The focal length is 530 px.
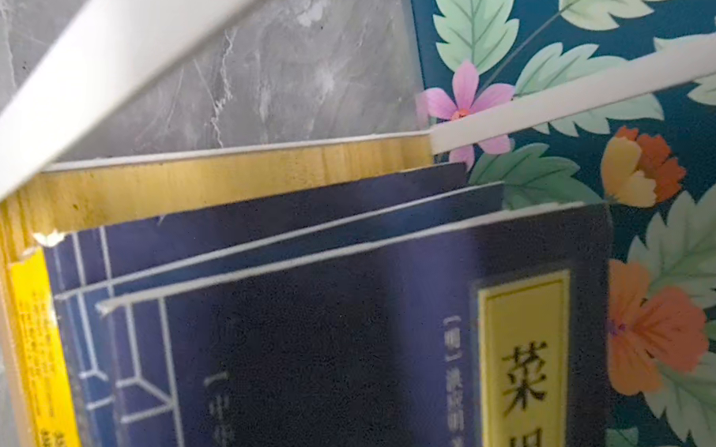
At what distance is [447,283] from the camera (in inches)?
4.85

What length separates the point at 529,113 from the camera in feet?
0.78

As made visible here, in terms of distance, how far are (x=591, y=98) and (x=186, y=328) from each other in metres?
0.19

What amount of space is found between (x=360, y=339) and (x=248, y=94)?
0.494 ft

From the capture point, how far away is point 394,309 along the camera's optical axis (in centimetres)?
11.4

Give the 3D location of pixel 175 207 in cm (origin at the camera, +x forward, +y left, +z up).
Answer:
(15.4, 5.5, 0.5)

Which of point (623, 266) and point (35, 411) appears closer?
point (35, 411)

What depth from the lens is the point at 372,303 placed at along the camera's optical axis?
0.11 meters

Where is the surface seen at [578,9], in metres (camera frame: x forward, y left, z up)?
(0.317, -0.110, 0.103)

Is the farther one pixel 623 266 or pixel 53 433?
pixel 623 266

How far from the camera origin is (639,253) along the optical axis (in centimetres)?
31.8

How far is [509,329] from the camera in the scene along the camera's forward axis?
0.451 feet

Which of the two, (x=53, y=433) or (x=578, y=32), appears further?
(x=578, y=32)

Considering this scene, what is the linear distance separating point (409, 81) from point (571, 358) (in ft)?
0.69

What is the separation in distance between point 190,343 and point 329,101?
20.2 centimetres

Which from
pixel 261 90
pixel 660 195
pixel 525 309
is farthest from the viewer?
pixel 660 195

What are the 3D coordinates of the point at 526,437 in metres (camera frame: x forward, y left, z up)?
(0.146, -0.041, -0.052)

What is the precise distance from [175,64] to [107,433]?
6.9cm

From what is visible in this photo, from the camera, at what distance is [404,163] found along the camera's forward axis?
24.7 cm

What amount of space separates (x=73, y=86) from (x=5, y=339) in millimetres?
89

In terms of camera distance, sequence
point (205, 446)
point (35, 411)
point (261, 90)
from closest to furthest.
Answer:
point (205, 446) < point (35, 411) < point (261, 90)

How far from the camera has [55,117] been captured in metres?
0.07

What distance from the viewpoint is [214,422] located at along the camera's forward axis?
8.8 cm
